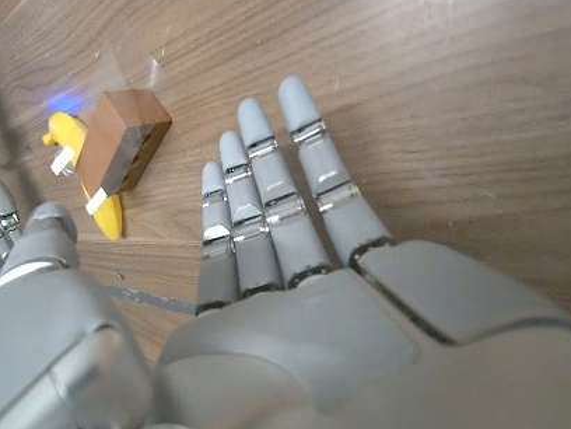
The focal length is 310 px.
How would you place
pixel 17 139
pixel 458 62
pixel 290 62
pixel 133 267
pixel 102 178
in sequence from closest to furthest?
1. pixel 458 62
2. pixel 290 62
3. pixel 102 178
4. pixel 133 267
5. pixel 17 139

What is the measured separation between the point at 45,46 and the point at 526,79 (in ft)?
1.473

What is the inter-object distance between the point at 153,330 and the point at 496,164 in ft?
1.275

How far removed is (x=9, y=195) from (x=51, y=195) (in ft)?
0.183

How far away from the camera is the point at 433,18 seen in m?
0.188

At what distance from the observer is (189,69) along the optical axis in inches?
10.06

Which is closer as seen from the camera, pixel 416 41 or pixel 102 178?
pixel 416 41

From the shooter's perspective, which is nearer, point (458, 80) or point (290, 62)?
point (458, 80)

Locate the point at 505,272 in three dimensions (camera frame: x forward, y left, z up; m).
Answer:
(0.210, -0.121, -0.031)

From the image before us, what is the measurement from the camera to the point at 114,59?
0.229 metres

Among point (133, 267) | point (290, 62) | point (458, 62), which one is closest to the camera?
point (458, 62)

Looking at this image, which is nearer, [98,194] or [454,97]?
[454,97]

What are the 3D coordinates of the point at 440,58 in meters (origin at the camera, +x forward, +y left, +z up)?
(0.192, -0.079, 0.077)

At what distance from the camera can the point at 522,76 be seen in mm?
183

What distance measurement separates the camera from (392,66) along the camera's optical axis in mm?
201

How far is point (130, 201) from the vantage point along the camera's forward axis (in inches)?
13.38

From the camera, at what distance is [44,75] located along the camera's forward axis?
0.345 meters

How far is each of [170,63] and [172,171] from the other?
0.091 metres

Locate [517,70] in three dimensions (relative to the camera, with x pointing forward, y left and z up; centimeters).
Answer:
(18.3, -10.8, 6.4)

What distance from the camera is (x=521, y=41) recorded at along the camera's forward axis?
17.9cm

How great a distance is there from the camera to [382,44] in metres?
0.200

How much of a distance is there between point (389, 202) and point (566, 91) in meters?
0.088

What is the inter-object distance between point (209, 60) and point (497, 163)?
19.9cm
